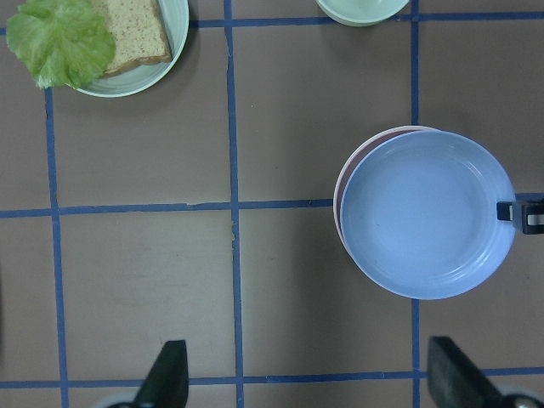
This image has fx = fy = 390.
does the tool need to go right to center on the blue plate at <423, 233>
Yes
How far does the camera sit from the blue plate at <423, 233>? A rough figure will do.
49 cm
